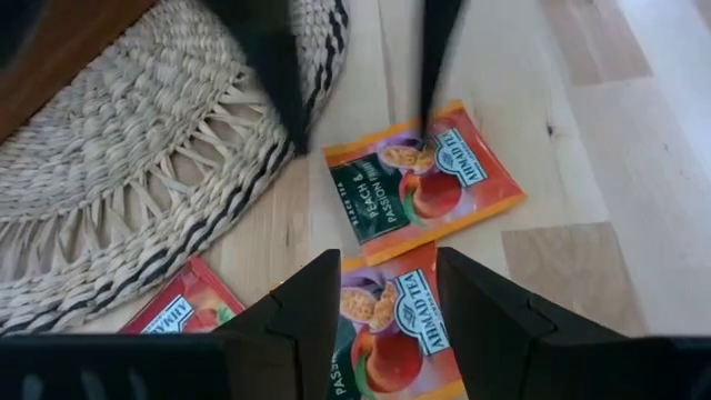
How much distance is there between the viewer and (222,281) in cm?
16.8

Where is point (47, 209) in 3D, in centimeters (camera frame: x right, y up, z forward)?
(-17.1, -0.3, 19.7)

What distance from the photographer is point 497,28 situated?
20.7 centimetres

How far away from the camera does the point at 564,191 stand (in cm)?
16.1

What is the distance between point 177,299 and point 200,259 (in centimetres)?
2.1

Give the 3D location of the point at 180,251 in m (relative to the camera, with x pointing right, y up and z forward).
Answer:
(-0.086, -0.023, 0.173)

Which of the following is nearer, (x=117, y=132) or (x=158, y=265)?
(x=158, y=265)

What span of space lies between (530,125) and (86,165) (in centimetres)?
24.4

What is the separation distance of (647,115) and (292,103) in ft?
0.55

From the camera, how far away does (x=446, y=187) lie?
0.17 meters

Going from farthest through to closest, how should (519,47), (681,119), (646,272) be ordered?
1. (519,47)
2. (681,119)
3. (646,272)

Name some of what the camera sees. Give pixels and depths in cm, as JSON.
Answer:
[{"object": "orange sachet", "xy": [390, 322], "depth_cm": 14.6}]

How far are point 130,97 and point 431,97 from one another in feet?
0.64

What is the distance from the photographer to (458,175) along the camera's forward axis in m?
0.17

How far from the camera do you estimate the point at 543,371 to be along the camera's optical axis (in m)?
0.06

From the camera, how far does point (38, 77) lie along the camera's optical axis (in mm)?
221

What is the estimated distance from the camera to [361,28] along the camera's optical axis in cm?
22.3

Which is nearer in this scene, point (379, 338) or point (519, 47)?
point (379, 338)
